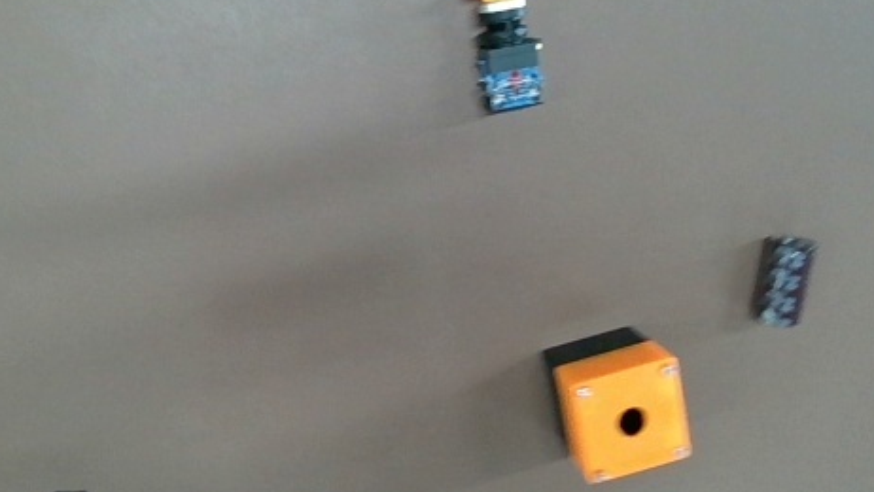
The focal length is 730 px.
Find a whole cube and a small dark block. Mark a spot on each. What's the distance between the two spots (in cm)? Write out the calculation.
Whole cube: pixel (621, 409), depth ≈ 49.0 cm
Small dark block: pixel (787, 282), depth ≈ 52.0 cm
Difference across the image ≈ 15.5 cm
Depth difference = 52.0 - 49.0 = 3.0 cm
Distance = √(difference across the image² + depth difference²) = √(15.5² + 3.0²) = 15.8 cm
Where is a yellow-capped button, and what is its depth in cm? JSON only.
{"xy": [507, 48], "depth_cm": 45.8}
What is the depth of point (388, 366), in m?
0.535
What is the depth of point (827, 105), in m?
0.516
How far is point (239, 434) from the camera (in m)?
0.538
